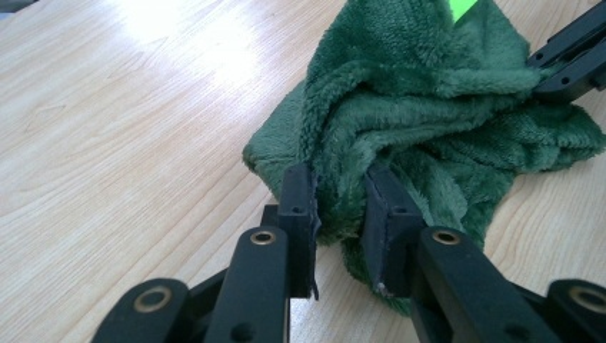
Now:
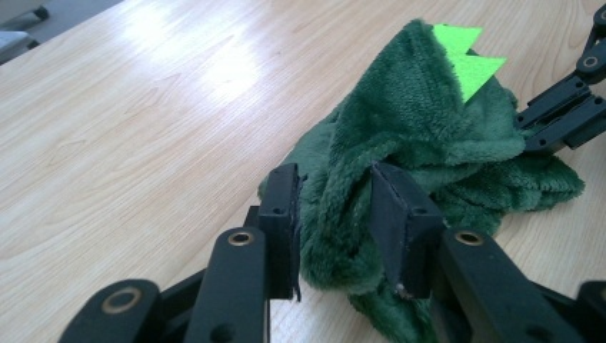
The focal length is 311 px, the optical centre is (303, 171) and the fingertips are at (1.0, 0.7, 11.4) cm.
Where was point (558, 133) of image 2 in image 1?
[584, 69]
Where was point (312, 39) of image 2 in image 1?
[308, 0]
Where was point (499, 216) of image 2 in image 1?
[511, 175]
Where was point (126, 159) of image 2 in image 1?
[108, 124]
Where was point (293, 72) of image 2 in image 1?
[288, 33]
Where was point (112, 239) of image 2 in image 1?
[90, 205]
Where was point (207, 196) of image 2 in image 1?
[194, 160]
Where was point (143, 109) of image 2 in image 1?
[127, 73]
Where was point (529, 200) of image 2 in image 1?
[545, 158]
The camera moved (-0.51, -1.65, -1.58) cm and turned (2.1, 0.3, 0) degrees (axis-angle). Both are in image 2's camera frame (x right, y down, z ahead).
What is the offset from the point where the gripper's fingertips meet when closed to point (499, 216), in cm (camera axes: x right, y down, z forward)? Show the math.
In image 1: (511, 175)
Lens distortion: small
Corrected for the turn = (511, 175) rotated by (-2.1, -0.3, 0) degrees = (509, 186)
Shift in y = 186 − 216 = -30 px
Pixels from centre = 186 − 171 = 15 px
Depth = (focal length × move down − pixels from centre × move ahead) / shift = (311 × (-1.65) − 15 × (-1.58)) / (-30) = (-513.15 − (-23.7)) / (-30) = -489.45 / (-30) = 16.3 cm
Right of the camera = (x − centre x) × depth / focal length = (499 − 303) × 16.3 / 311 = 10.3 cm
Down from the camera = (y − centre y) × depth / focal length = (216 − 171) × 16.3 / 311 = 2.4 cm
Offset = (right, down, depth) − fingertips = (10.3, 2.4, 16.3) − (1.0, 0.7, 11.4) = (9.3, 1.7, 4.9) cm
Between the fingers? no
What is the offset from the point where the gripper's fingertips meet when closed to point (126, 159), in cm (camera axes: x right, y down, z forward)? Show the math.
In image 1: (108, 124)
Lens distortion: small
Corrected for the turn = (108, 124) rotated by (-2.1, -0.3, 0) degrees = (107, 135)
Shift in y = 135 − 159 = -24 px
Pixels from centre = 135 − 171 = -36 px
Depth = (focal length × move down − pixels from centre × move ahead) / shift = (311 × (-1.65) − (-36) × (-1.58)) / (-24) = (-513.15 − 56.88) / (-24) = -570.03 / (-24) = 23.8 cm
Right of the camera = (x − centre x) × depth / focal length = (126 − 303) × 23.8 / 311 = -13.5 cm
Down from the camera = (y − centre y) × depth / focal length = (159 − 171) × 23.8 / 311 = -0.9 cm
Offset = (right, down, depth) − fingertips = (-13.5, -0.9, 23.8) − (1.0, 0.7, 11.4) = (-14.5, -1.6, 12.4) cm
Between the fingers? no
